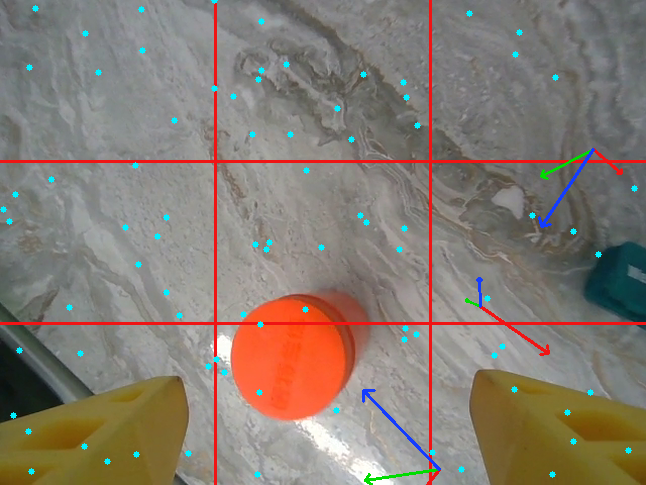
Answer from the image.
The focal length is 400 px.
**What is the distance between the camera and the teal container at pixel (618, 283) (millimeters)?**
About 212 mm

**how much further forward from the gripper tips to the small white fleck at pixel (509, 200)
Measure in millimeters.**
About 174 mm

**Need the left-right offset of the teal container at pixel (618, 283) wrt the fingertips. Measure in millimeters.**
Right 159 mm

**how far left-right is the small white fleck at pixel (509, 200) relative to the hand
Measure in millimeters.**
Right 120 mm

